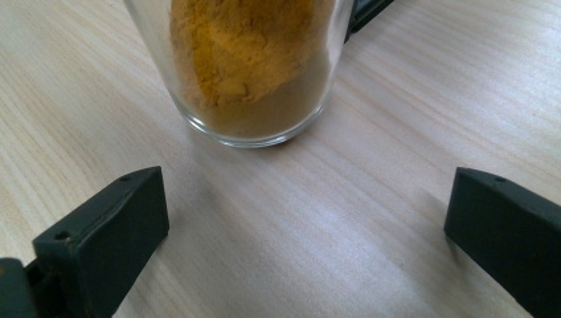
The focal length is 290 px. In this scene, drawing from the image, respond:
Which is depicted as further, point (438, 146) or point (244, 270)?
point (438, 146)

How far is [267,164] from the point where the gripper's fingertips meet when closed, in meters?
0.03

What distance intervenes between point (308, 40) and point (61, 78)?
6.01 inches

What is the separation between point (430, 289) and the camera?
0.375 ft

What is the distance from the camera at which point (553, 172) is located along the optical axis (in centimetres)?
13.8

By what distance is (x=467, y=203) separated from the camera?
0.09 meters

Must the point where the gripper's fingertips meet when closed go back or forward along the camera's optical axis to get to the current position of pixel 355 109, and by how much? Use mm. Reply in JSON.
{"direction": "forward", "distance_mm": 44}

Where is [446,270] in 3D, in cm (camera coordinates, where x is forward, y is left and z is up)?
(11.8, -6.9, -4.6)

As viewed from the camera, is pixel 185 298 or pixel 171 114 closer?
pixel 185 298

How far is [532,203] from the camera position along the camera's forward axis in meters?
0.07

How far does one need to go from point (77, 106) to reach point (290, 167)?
0.395ft

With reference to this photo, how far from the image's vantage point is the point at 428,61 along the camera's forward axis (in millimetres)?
173

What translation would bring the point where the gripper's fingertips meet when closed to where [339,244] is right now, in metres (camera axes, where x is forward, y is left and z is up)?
(0.010, -0.016, -0.030)

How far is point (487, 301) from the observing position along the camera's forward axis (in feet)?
0.37

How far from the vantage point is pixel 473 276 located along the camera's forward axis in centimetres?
11.7

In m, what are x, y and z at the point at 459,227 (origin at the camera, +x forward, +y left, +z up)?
(0.089, -0.056, -0.021)

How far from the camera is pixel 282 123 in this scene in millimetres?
125

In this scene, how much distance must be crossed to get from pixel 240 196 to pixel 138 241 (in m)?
0.06

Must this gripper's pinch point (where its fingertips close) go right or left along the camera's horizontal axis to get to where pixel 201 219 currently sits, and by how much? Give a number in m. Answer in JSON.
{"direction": "left", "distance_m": 0.043}

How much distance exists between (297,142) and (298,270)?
0.201ft

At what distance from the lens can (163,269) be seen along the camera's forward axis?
4.58 inches

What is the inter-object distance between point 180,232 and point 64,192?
0.194 ft

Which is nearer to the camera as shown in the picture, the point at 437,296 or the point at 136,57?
the point at 437,296

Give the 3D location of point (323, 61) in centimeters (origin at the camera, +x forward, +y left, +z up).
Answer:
(10.7, -1.6, 3.6)

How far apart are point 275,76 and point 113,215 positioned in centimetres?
6.5
